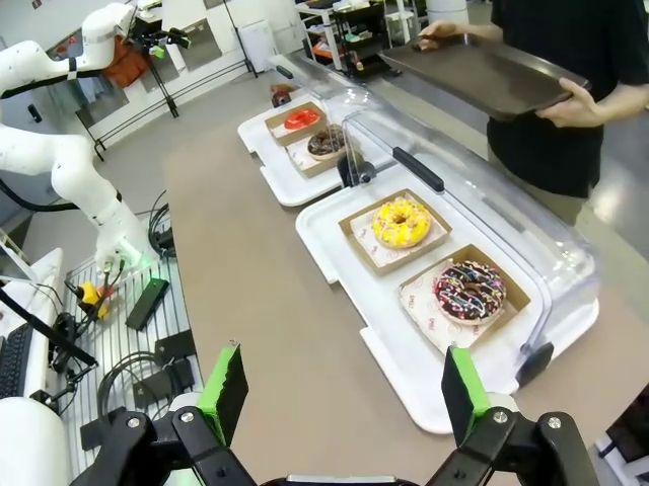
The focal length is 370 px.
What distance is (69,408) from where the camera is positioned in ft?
2.271

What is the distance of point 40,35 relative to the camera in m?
2.497

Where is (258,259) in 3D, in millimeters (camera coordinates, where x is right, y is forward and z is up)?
(-122, 654, -16)

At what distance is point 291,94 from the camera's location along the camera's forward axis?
103.3 centimetres

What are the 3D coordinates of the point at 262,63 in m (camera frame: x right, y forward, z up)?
(-0.716, 3.726, 2.102)

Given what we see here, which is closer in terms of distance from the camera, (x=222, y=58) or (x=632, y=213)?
(x=632, y=213)

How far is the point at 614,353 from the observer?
373mm

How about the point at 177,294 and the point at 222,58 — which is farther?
the point at 222,58

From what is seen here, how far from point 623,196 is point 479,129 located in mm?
1008

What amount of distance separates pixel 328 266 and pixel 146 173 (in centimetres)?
279.0

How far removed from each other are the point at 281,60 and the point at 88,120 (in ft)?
12.349

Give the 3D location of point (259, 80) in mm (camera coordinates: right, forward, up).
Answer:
(-703, 3547, 1788)

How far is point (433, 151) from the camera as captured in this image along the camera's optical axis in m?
0.424

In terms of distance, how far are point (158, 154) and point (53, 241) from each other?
4.097ft

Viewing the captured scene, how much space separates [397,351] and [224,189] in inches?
22.19

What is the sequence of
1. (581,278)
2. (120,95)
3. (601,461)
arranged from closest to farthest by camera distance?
(581,278) < (601,461) < (120,95)

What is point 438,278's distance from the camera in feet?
1.625

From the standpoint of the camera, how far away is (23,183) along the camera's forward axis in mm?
2915

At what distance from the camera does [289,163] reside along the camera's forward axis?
81.1 centimetres

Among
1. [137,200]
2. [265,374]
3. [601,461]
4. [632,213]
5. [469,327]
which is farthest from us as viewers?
[137,200]

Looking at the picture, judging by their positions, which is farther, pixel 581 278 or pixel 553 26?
pixel 553 26

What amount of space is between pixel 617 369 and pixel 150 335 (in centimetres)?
90.7

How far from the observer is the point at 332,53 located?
2.959m
